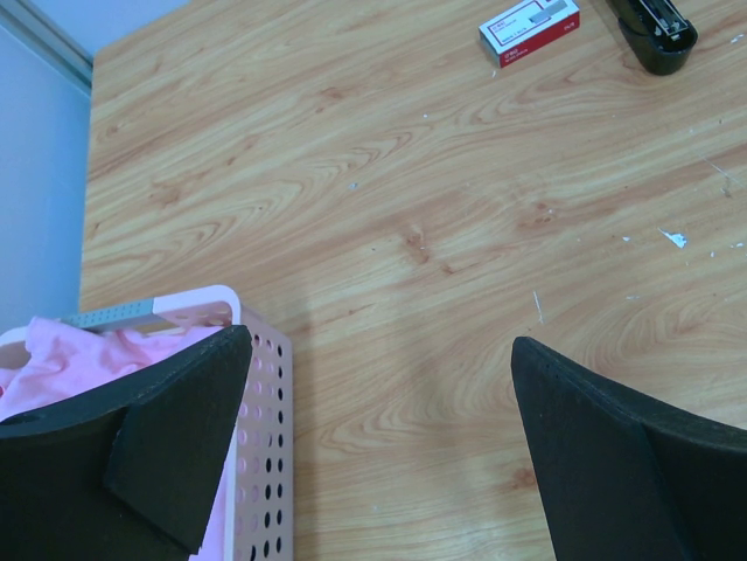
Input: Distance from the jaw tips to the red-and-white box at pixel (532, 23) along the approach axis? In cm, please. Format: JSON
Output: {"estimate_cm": 30.6}
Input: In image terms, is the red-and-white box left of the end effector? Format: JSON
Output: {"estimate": false}
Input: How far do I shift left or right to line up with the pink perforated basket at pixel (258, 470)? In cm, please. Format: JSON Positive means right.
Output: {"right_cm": -6.9}
